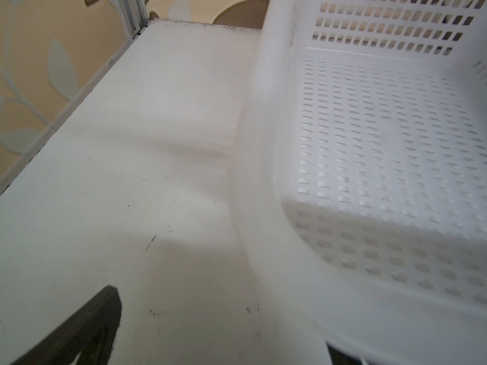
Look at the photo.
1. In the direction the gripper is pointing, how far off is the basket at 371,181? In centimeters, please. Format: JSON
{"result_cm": 9.3}
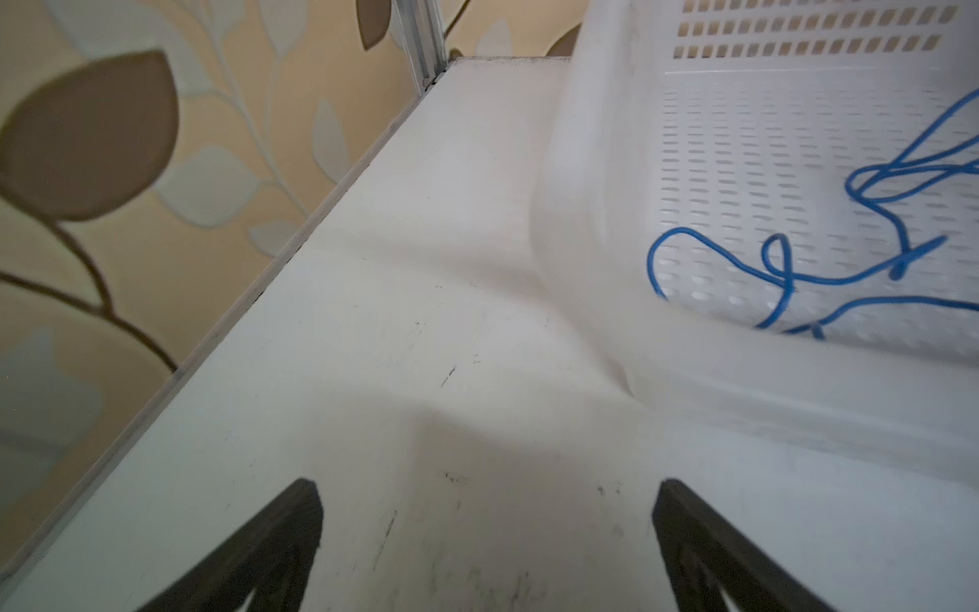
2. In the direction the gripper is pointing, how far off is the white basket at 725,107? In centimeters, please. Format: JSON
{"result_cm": 22.9}
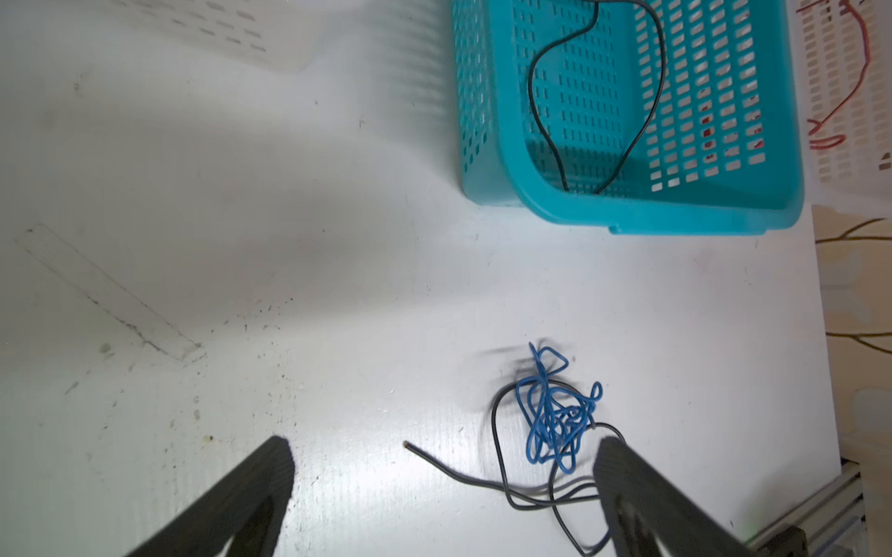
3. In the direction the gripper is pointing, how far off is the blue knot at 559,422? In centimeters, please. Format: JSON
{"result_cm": 10.2}
